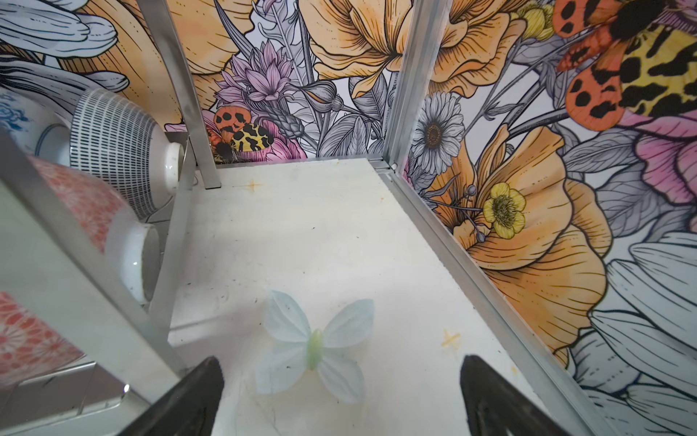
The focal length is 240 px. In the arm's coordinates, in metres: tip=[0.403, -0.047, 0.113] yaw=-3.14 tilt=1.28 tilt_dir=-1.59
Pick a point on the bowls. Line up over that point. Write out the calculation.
Bowls: at (121, 139)
Going straight down, the gripper lands at: (326, 431)
Offset right in the image ≈ -0.169 m
Offset up in the image ≈ 0.149 m
Image right, in the arm's axes = (cos(yaw), sin(yaw)) = (cos(-3.14), sin(-3.14)) = (-1.000, -0.002)
Image up, in the arm's axes = (-sin(yaw), cos(yaw)) = (0.002, -1.000)
Move = offset right * image right + offset up * image up = -0.169 * (-1.000, -0.002) + 0.149 * (0.002, -1.000) = (0.169, -0.149) m
New position = tip + move = (0.403, -0.047) + (0.169, -0.149) = (0.572, -0.196) m
Distance to move = sqrt(0.169^2 + (-0.149)^2) = 0.225 m
Lined up already (within 0.02 m)? 0.225 >= 0.02, so no
